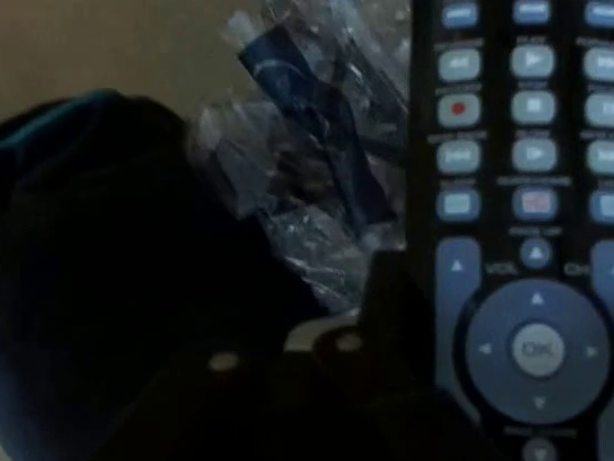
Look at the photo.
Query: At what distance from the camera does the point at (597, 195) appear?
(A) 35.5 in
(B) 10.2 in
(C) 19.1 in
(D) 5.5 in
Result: (D) 5.5 in
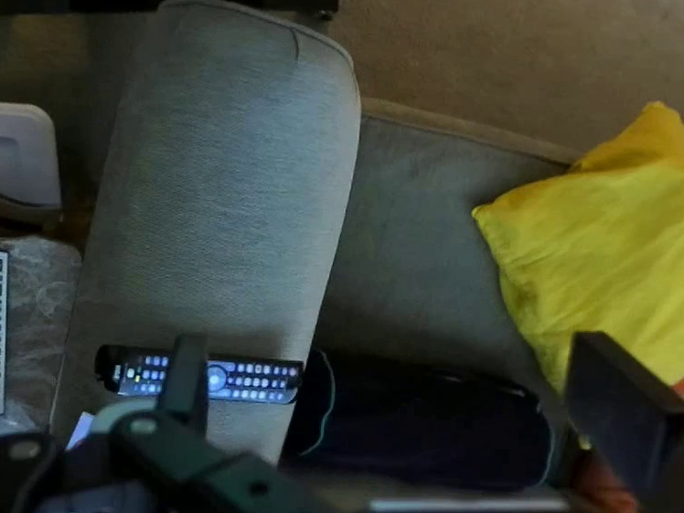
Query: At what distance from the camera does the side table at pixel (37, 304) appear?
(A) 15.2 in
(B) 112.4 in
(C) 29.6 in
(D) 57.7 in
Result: (C) 29.6 in
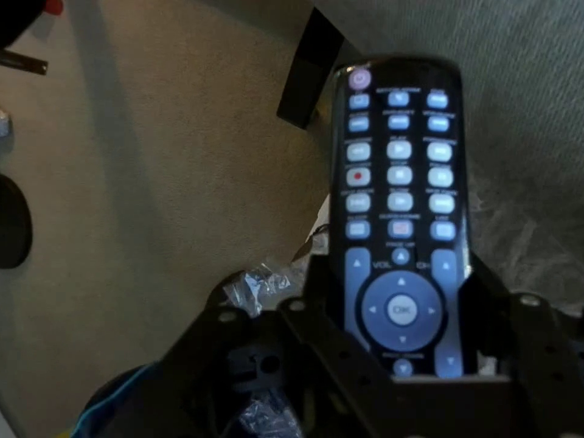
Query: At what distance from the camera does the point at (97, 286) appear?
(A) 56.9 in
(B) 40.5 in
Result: (A) 56.9 in
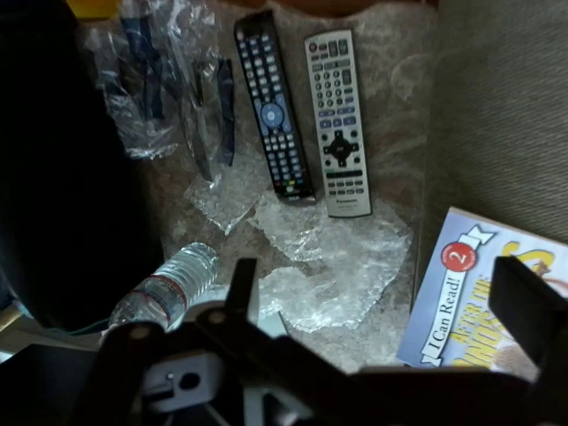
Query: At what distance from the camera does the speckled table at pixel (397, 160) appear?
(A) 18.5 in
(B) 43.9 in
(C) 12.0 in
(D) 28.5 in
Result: (A) 18.5 in
